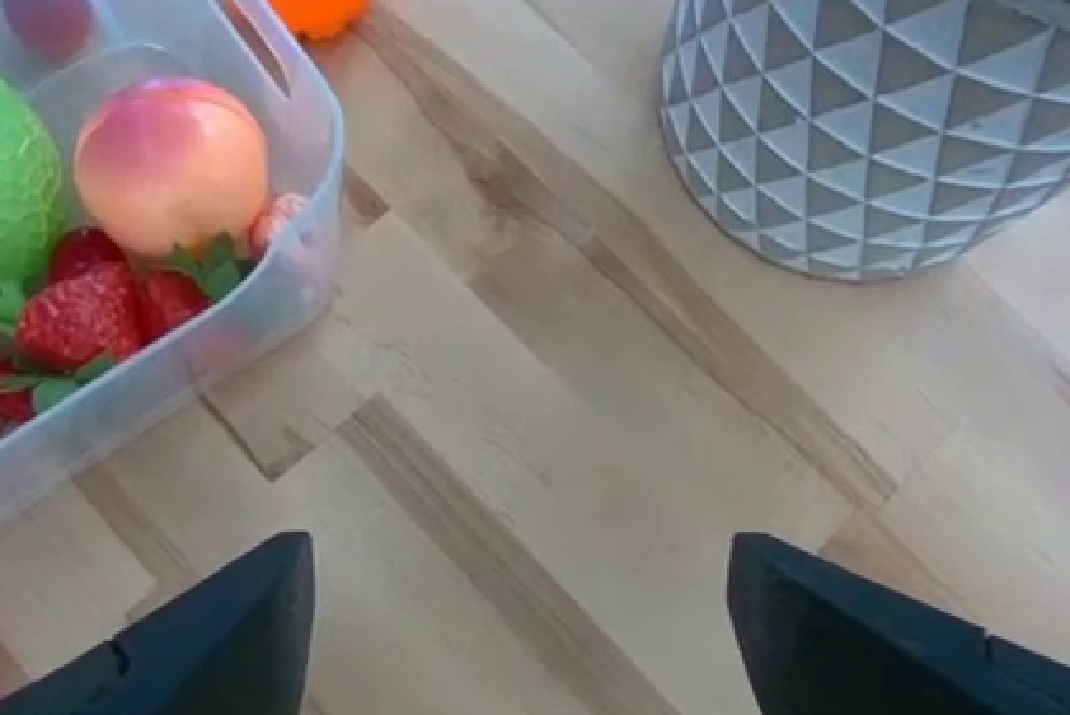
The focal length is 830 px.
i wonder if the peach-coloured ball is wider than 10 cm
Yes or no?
No
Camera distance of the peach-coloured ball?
22.3 cm
